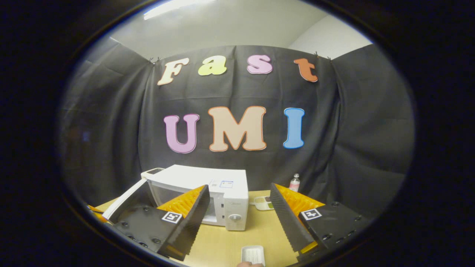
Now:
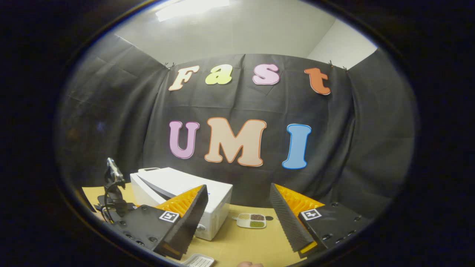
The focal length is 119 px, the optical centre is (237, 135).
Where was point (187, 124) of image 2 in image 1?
[185, 117]
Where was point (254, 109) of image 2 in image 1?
[252, 96]
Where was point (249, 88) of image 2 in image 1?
[245, 77]
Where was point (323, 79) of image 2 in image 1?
[311, 68]
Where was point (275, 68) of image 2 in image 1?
[267, 58]
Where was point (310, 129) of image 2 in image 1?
[304, 112]
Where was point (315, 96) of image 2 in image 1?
[305, 83]
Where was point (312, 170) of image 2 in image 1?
[309, 148]
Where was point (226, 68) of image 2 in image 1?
[219, 59]
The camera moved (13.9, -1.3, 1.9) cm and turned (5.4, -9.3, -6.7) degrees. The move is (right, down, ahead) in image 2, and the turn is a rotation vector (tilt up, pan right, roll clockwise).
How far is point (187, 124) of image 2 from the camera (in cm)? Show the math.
In image 1: (185, 117)
Lens distortion: too large to triangulate
Depth by eye ~ 78.8 cm
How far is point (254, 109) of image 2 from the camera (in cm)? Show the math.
In image 1: (252, 96)
Lens distortion: too large to triangulate
Depth by eye ~ 69.6 cm
